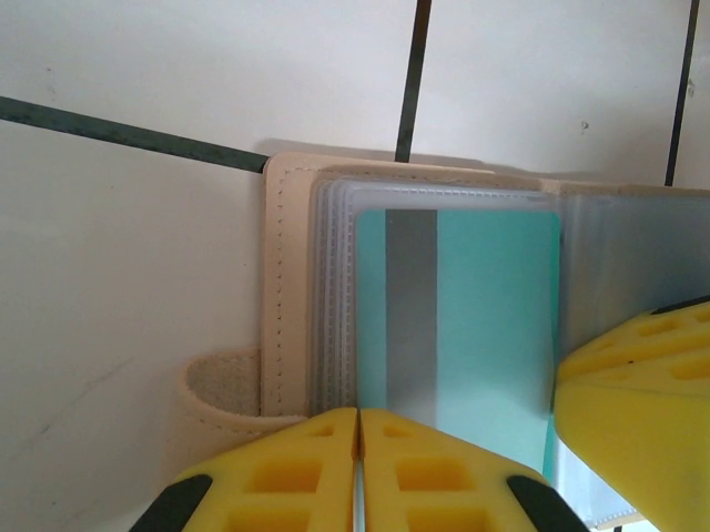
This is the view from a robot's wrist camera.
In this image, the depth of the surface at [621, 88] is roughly thirteen centimetres.
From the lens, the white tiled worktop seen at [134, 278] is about nine centimetres away.
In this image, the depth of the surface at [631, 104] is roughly fourteen centimetres.
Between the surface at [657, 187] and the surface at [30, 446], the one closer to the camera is the surface at [30, 446].
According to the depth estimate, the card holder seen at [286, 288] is nine centimetres from the camera.
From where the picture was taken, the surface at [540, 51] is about twelve centimetres away.
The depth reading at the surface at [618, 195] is twelve centimetres.
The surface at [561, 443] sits twelve centimetres from the camera.
